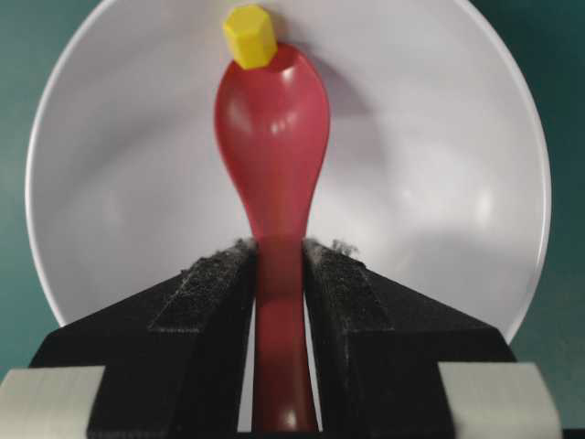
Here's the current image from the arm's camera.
> What's the distance to pixel (159, 184) from the camera position in meters? Digits only.
0.223
> Which of pixel (270, 396) and pixel (472, 65) is the camera farther from?
pixel (472, 65)
> Is it pixel (34, 72) or pixel (145, 185) that's farther from the camera?
pixel (34, 72)
> What's the distance between pixel (569, 314) and pixel (519, 26) in meters? Digits only.
0.112
